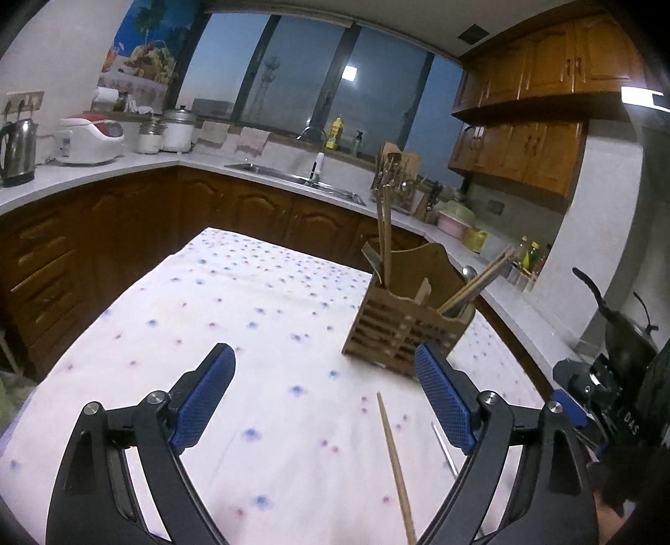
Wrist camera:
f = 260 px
Pick the farther one: the point at (197, 106) or the point at (528, 323).

It's the point at (197, 106).

Checking: how far is the point at (181, 361) from my camera right now? Measure in metres.

Close to 0.25 metres.

The point at (416, 92) — depth? Measure in metres.

Its depth is about 1.56 metres.

